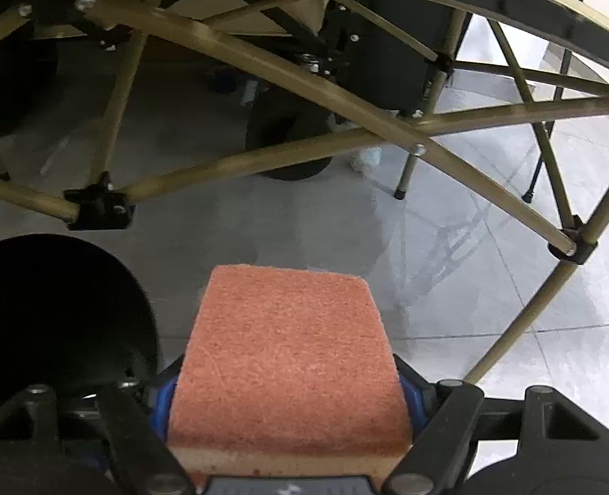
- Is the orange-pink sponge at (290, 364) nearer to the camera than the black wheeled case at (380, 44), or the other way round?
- the orange-pink sponge
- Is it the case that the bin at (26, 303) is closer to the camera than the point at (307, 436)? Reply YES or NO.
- NO
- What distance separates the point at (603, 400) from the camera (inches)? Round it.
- 22 inches
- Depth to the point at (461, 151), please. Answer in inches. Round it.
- 40 inches
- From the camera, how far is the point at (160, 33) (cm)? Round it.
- 17 centimeters
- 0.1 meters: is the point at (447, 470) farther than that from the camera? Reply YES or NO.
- NO
